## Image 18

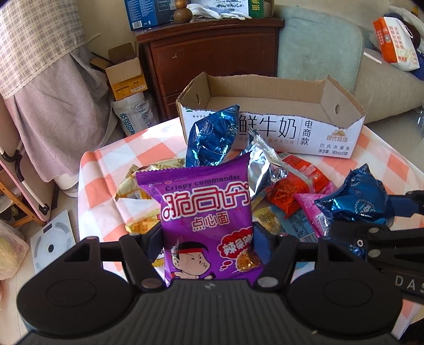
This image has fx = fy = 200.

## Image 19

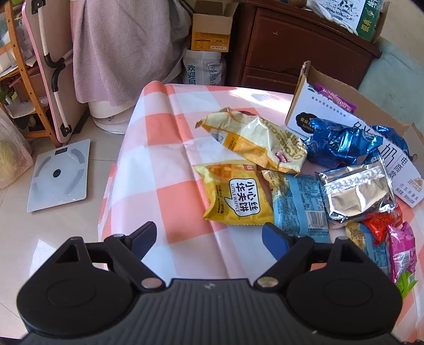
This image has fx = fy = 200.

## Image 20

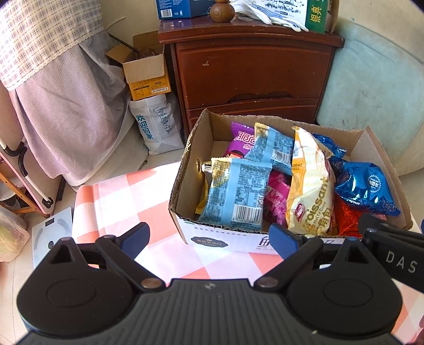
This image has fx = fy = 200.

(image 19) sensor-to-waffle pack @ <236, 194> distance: 17.1 centimetres.
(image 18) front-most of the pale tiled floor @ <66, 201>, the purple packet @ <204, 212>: The purple packet.
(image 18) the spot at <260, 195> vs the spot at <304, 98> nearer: The spot at <260, 195>.
